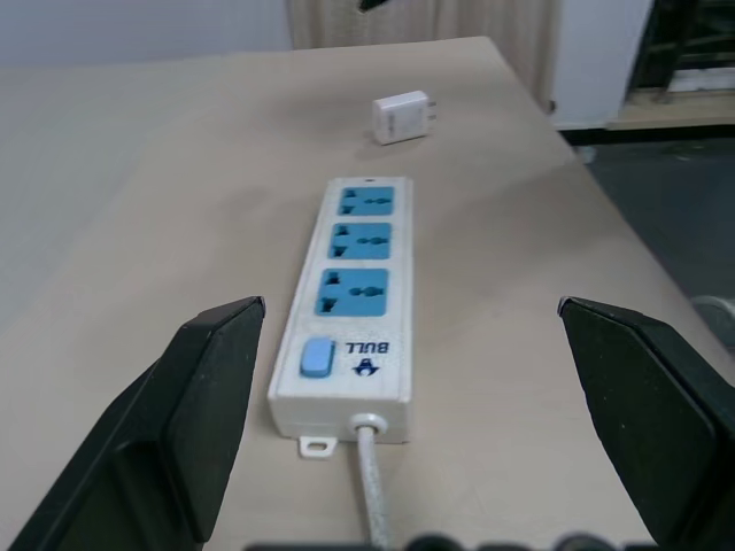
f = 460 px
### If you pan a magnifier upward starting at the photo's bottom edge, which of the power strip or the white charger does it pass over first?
the power strip

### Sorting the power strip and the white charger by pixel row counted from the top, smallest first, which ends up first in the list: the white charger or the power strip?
the white charger

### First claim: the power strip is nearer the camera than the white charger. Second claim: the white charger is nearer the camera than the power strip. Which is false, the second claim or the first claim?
the second claim

